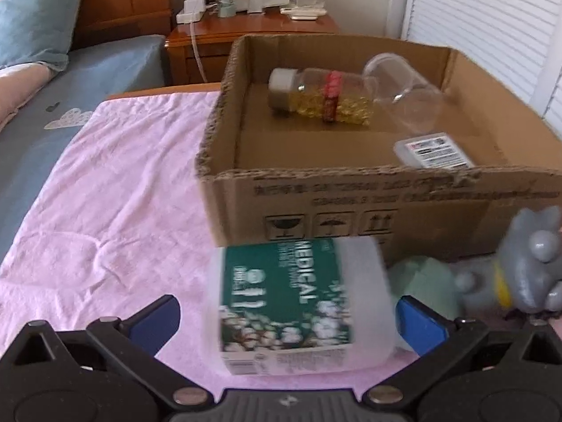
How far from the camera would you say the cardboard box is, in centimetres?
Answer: 14.0 cm from the camera.
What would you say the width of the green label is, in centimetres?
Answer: I'd estimate 5.4 cm.
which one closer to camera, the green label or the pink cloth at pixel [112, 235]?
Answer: Going with the green label.
